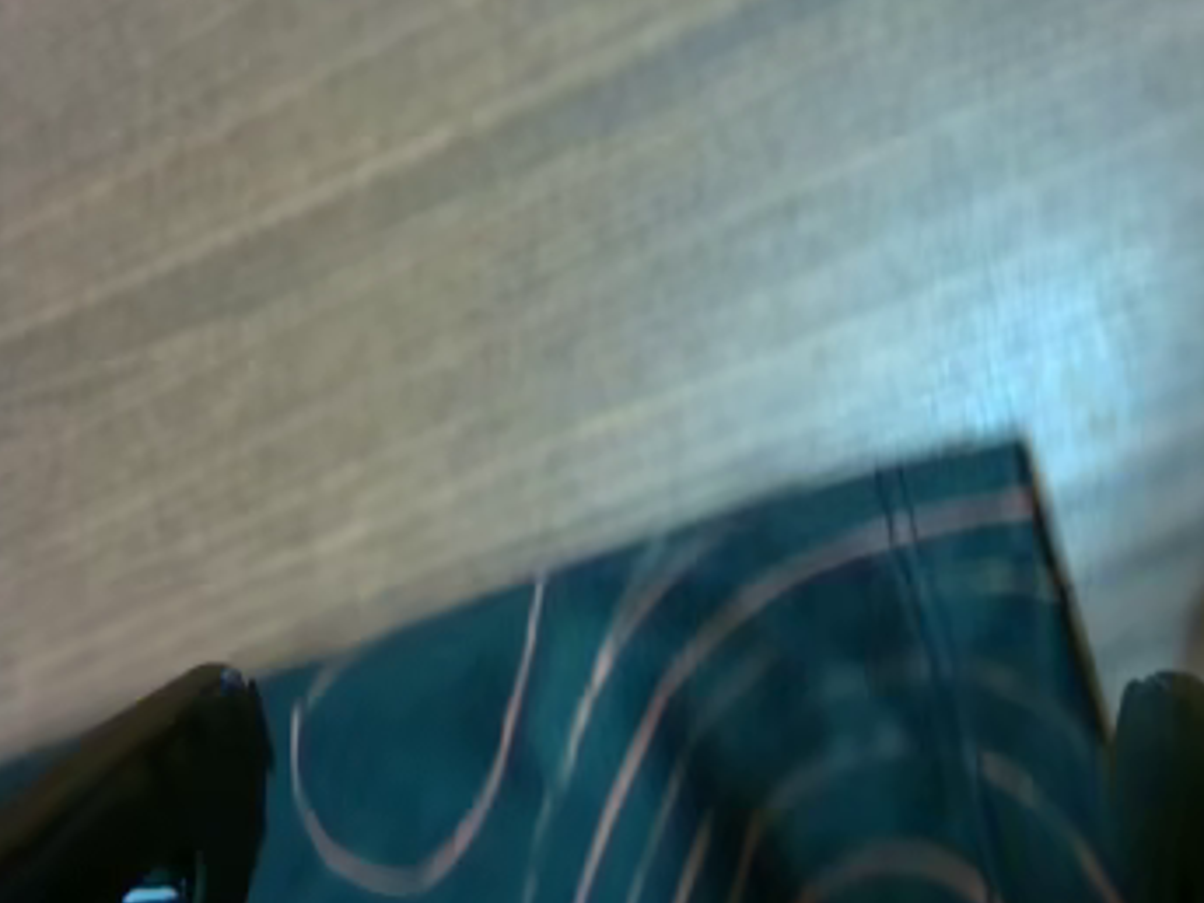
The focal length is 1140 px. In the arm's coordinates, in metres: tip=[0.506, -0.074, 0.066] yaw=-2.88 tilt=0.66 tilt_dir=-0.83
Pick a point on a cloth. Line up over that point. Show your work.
Cloth: pixel (740, 740)
Going straight down, the gripper lands at: (859, 631)
Offset right in the picture ≈ -0.018 m
Offset up in the picture ≈ -0.016 m
Picture right, in the arm's axes = (cos(yaw), sin(yaw)) = (cos(-2.88), sin(-2.88)) = (-0.966, -0.259)
Picture up, in the arm's axes = (-sin(yaw), cos(yaw)) = (0.259, -0.966)
Move = offset right * picture right + offset up * picture up = -0.018 * (-0.966, -0.259) + (-0.016) * (0.259, -0.966) = (0.013, 0.020) m
New position = tip + move = (0.506, -0.074) + (0.013, 0.020) = (0.519, -0.054) m
Distance to move = sqrt(0.013^2 + 0.020^2) = 0.024 m
Already lined up (within 0.02 m)? 0.024 >= 0.02, so no
